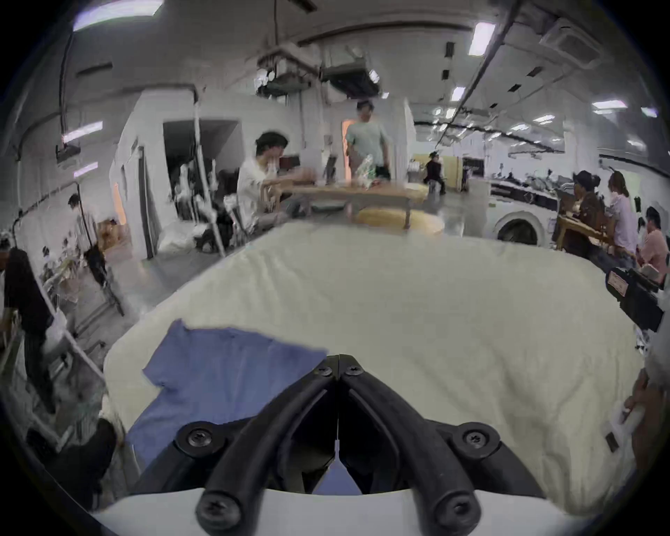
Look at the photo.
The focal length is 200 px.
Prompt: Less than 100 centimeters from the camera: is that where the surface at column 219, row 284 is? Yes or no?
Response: yes

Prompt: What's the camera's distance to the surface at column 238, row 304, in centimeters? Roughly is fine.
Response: 45

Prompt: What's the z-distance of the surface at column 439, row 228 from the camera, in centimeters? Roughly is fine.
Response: 142

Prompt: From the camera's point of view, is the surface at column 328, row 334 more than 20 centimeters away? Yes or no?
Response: yes

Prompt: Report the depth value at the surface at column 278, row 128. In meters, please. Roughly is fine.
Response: 4.40

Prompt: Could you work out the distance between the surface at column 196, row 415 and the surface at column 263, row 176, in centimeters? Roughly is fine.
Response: 140

